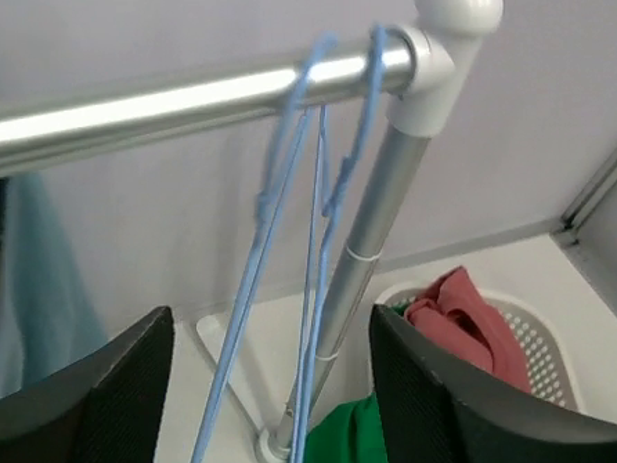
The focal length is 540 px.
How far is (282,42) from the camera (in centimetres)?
45.3

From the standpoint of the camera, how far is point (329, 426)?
1.800 feet

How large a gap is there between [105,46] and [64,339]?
268mm

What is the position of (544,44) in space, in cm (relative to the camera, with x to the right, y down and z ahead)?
(25.2, -20.0, 60.0)

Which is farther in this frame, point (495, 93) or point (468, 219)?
point (468, 219)

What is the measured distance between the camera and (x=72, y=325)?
49.7cm

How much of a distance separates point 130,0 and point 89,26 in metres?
0.04

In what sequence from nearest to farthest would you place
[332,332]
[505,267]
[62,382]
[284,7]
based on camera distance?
1. [62,382]
2. [332,332]
3. [284,7]
4. [505,267]

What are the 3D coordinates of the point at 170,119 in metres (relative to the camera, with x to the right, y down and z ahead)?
(-0.041, -0.033, 0.158)

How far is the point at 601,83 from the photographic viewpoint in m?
0.70

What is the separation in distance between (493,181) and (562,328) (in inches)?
9.22

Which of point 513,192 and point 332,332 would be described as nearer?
point 332,332

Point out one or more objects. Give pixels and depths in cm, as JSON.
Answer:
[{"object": "rack rail", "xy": [105, 118], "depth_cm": 14.9}]

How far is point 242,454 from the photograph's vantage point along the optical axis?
0.59m

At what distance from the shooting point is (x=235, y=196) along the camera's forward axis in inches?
22.64

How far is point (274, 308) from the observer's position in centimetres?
72.7

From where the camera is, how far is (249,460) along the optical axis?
587 mm

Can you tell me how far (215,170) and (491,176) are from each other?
0.42 metres
